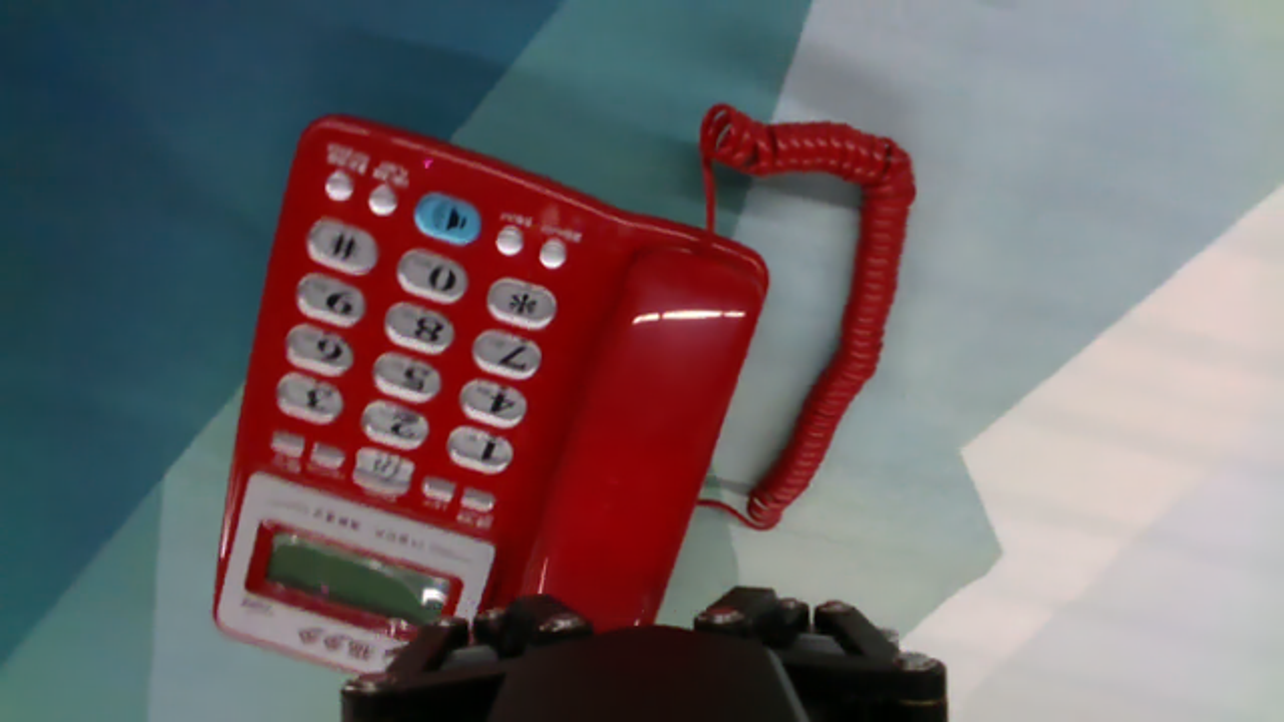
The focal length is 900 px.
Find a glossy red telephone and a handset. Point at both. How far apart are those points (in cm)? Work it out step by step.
Glossy red telephone: at (506, 331), depth ≈ 29.9 cm
Handset: at (657, 390), depth ≈ 30.2 cm
Gap across the image ≈ 5.3 cm
Depth gap = 30.2 - 29.9 = 0.3 cm
Total distance = √(gap across the image² + depth gap²) = √(5.3² + 0.3²) = 5.3 cm
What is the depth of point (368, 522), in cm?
32.2
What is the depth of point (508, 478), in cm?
31.7
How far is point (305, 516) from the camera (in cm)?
32.3
